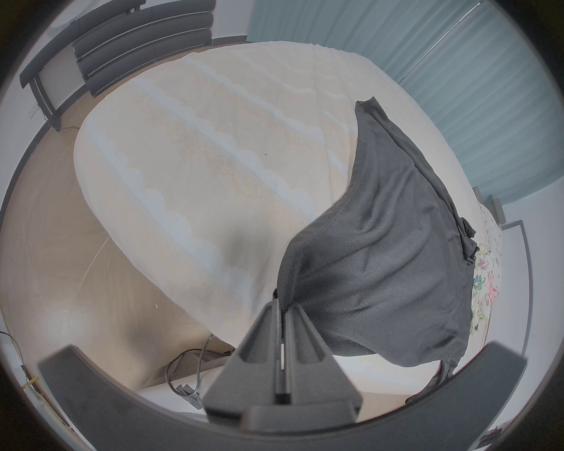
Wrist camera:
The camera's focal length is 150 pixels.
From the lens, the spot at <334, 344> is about 10.4 cm away.
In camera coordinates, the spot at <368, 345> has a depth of 10.8 cm.
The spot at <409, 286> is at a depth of 13.2 cm.
